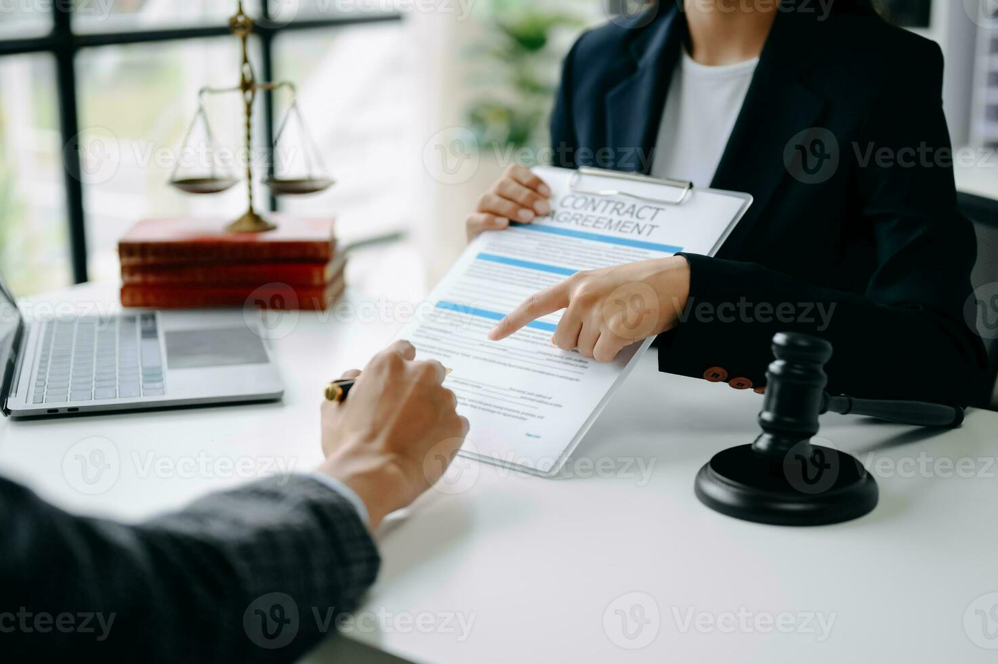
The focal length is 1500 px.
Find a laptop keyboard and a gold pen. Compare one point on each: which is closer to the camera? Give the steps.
Laptop keyboard: at (99, 360), depth ~ 132.7 cm
Gold pen: at (346, 385), depth ~ 115.7 cm
Depths: 115.7 < 132.7
Closer to the camera: gold pen
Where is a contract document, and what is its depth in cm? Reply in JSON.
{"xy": [540, 257], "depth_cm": 132.8}
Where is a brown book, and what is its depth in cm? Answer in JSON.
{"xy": [234, 273], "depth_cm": 151.4}
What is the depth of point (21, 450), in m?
1.180
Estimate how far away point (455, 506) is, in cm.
110.4
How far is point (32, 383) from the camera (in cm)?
127.3
